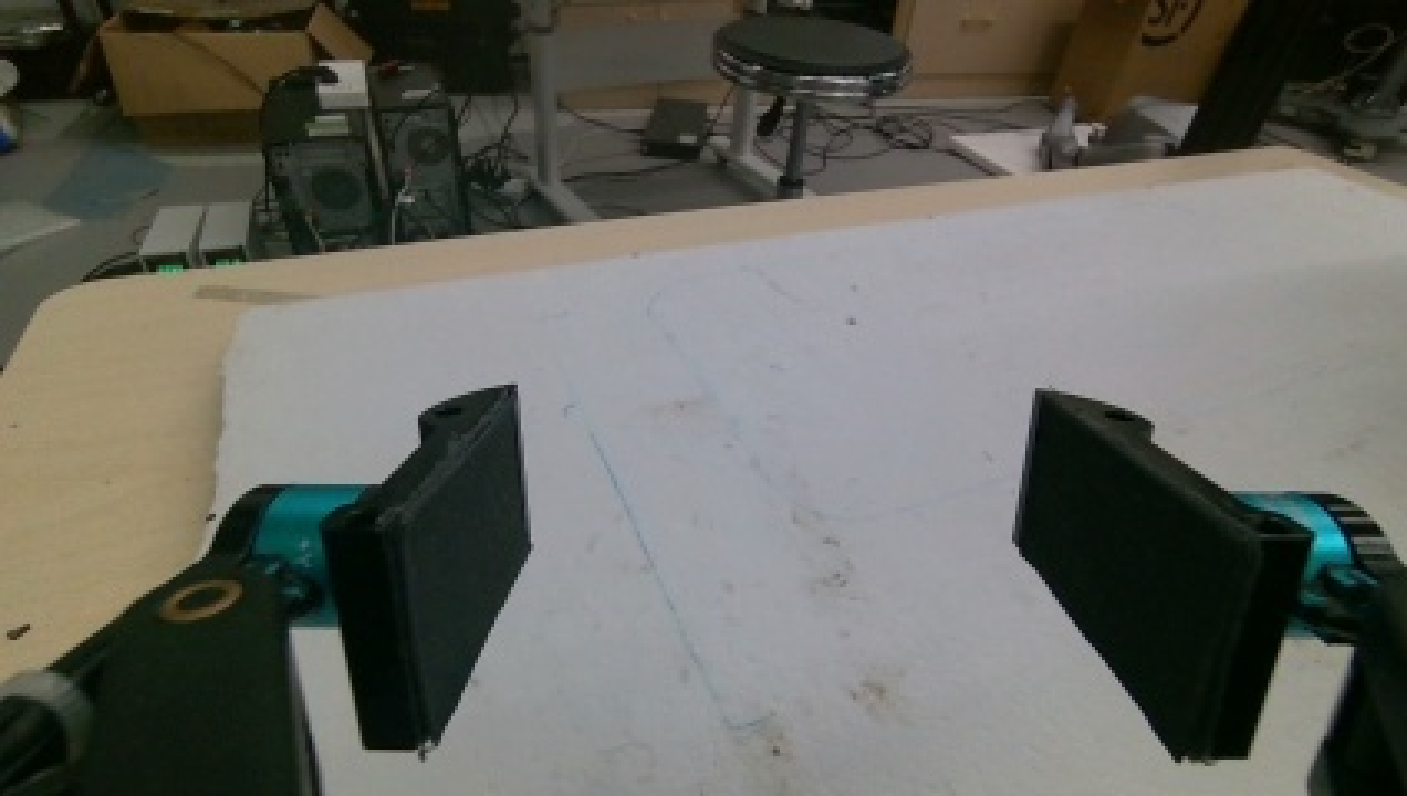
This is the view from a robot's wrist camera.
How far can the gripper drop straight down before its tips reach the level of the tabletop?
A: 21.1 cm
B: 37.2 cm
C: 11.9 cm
C
